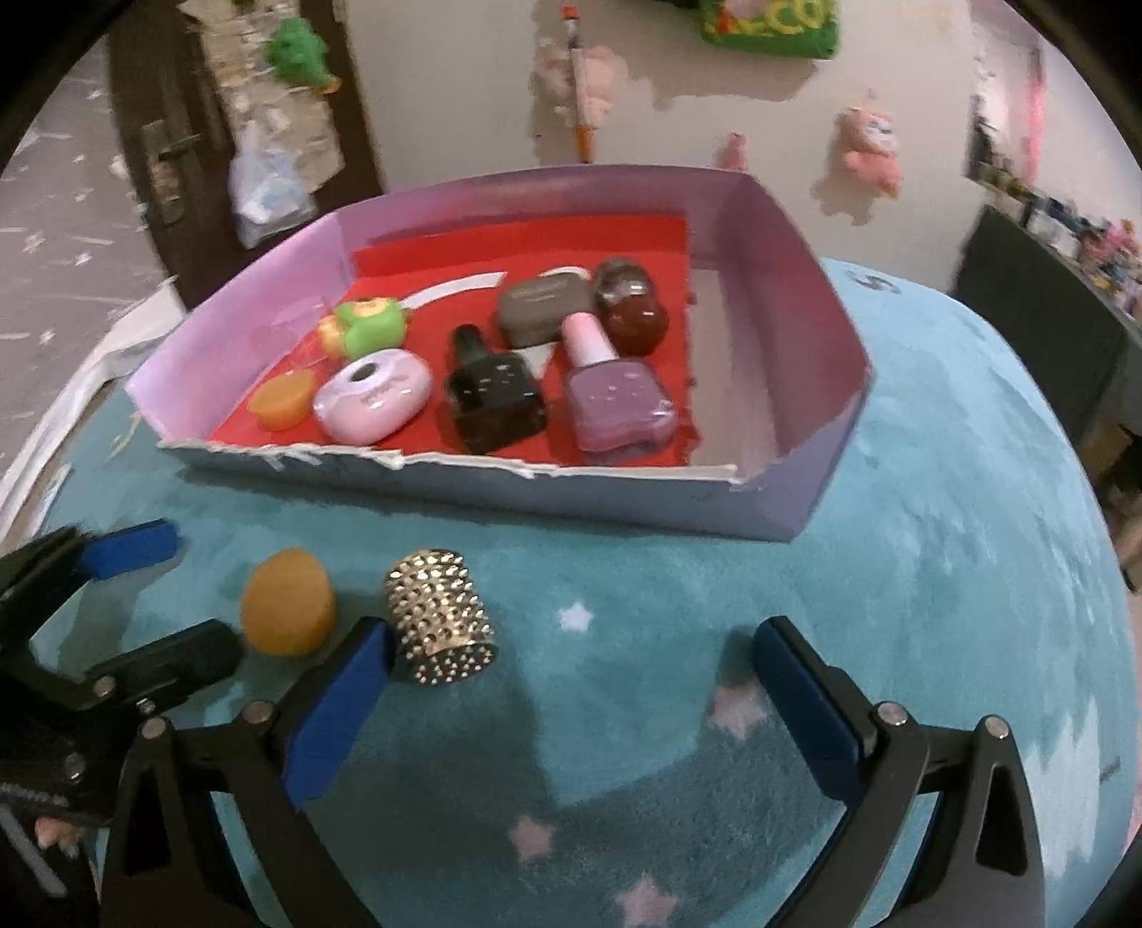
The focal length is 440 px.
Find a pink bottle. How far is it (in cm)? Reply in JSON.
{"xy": [624, 417], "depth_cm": 14.2}
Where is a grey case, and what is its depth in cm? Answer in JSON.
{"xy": [533, 308], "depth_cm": 19.6}
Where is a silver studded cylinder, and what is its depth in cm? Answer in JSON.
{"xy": [437, 613], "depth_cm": 10.4}
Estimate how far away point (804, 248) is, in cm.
11.7
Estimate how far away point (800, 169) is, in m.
0.787
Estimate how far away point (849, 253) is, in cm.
92.6
